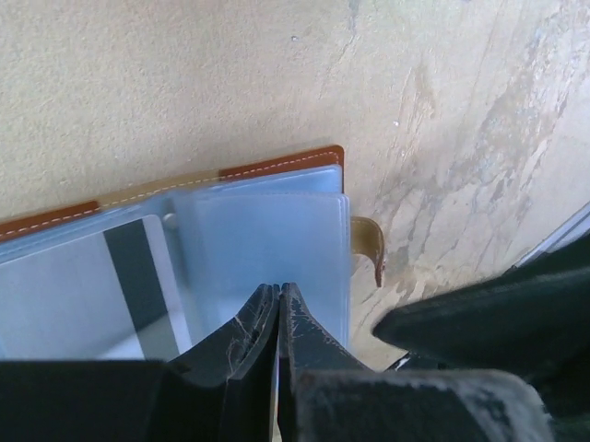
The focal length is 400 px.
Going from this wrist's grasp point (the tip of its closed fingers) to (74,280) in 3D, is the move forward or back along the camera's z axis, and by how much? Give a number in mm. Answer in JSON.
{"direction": "back", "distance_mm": 24}

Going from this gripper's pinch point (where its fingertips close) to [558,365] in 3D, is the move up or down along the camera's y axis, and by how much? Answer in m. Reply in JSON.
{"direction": "down", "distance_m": 0.028}

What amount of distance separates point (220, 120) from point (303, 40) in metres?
0.049

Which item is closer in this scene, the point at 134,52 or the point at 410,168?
the point at 134,52

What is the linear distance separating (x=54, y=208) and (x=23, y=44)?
0.047 meters

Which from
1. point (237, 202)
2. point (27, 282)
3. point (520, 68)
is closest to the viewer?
point (27, 282)

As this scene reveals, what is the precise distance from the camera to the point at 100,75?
12.1cm

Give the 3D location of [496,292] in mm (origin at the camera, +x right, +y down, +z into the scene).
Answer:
(65, 23, 125)

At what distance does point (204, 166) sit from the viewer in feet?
0.495

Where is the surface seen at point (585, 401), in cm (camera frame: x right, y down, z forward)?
(10.3, 6.4, 13.6)

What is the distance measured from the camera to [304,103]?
0.565 feet

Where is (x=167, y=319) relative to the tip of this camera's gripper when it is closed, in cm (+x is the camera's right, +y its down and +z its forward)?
(-4.2, 1.1, 0.1)

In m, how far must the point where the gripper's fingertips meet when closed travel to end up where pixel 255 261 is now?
0.015

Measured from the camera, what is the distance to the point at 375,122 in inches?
7.97

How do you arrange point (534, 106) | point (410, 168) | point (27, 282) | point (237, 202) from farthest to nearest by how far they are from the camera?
point (534, 106) → point (410, 168) → point (237, 202) → point (27, 282)

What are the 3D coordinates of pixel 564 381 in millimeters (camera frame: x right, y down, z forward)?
(100, 60, 144)

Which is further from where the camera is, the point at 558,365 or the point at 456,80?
the point at 456,80

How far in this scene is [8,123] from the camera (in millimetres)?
110

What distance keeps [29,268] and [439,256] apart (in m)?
0.250

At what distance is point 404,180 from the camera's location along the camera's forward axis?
9.13 inches

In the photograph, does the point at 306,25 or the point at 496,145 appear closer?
the point at 306,25

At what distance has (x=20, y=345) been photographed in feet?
0.391

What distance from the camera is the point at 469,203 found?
0.291 m

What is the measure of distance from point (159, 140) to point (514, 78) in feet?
0.850

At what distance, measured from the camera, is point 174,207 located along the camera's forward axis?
143 millimetres

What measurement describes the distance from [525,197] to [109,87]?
0.352m

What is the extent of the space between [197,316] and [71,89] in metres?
0.092
